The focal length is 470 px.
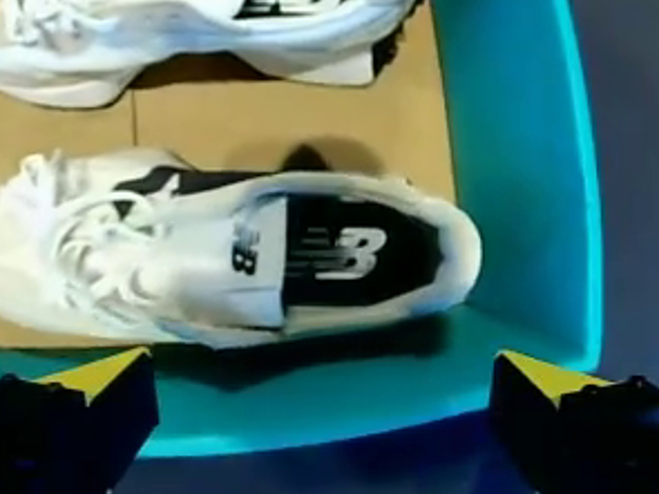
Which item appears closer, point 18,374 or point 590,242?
point 590,242

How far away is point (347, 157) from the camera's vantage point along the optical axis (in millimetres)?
298

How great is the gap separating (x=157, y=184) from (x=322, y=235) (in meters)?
0.09

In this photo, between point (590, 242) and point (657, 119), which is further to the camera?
point (657, 119)

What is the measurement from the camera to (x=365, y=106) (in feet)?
0.98

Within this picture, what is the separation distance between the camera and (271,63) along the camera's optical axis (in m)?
0.27

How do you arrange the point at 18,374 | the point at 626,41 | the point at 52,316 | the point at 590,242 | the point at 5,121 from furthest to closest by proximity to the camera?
the point at 626,41, the point at 5,121, the point at 18,374, the point at 52,316, the point at 590,242

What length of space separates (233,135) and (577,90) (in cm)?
20.2

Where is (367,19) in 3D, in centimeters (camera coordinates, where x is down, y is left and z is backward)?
(-10.8, -1.9, -20.5)

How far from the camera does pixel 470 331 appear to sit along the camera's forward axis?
25.5 cm

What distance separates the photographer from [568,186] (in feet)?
0.63

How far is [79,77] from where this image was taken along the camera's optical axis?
22.9 cm

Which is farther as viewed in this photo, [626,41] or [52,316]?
[626,41]

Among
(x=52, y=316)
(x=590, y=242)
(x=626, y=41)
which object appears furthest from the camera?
(x=626, y=41)

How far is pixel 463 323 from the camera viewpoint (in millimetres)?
272

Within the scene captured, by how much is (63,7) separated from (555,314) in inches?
11.01

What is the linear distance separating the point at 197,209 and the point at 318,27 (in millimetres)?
101

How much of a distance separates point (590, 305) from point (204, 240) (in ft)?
0.56

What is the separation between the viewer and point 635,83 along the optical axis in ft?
1.12

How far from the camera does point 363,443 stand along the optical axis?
320 mm

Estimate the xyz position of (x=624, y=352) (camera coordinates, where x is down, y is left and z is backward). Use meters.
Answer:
(0.101, -0.259, -0.353)

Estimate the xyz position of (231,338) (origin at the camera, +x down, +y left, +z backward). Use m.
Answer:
(0.038, 0.040, -0.187)

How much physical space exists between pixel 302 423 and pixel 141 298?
0.281 feet
